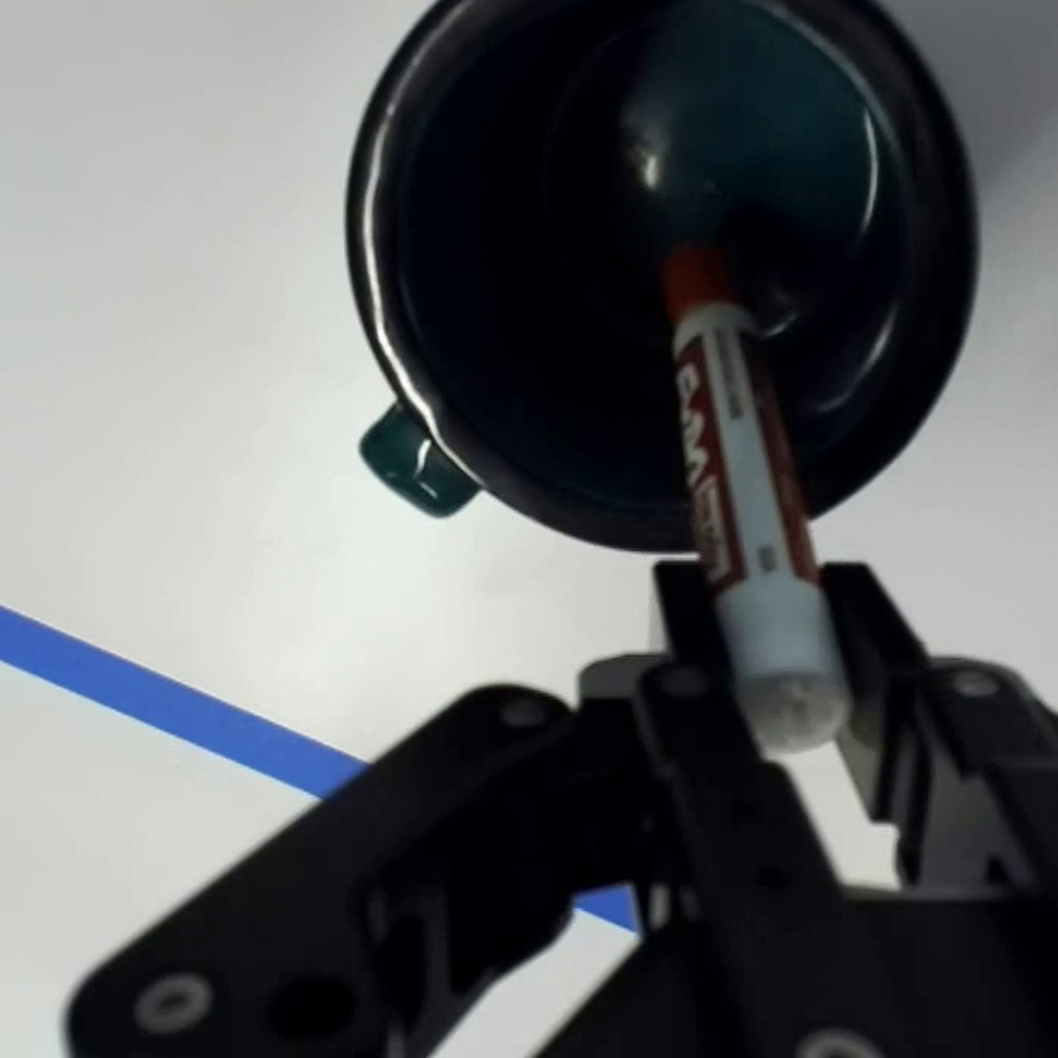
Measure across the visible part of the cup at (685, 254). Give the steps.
True span ≈ 10.1 cm
Endpoints: (348, 254), (976, 254)
Apparent span = 976 - 348 = 628 px
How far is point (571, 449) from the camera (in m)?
0.21
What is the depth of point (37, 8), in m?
0.28
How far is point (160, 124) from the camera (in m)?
0.29
